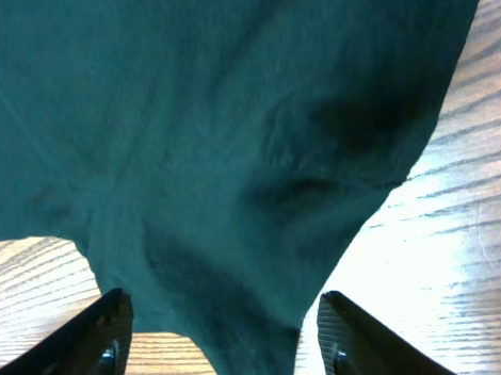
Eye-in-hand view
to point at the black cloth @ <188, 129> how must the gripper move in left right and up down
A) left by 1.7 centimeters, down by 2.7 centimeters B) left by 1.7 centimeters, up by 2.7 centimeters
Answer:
B) left by 1.7 centimeters, up by 2.7 centimeters
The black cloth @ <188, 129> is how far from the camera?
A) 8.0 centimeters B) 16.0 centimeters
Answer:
B) 16.0 centimeters
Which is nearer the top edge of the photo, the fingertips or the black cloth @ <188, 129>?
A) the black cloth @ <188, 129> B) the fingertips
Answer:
A) the black cloth @ <188, 129>
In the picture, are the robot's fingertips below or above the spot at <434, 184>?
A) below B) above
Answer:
A) below
